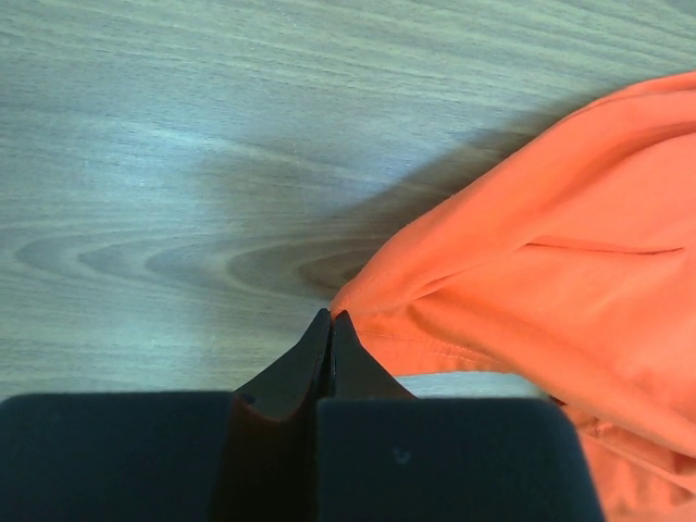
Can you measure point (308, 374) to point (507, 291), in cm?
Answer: 17.4 cm
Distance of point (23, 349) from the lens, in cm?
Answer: 18.7 cm
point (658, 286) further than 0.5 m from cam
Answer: no
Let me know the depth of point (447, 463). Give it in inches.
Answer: 1.2 in
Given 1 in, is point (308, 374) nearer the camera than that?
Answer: no
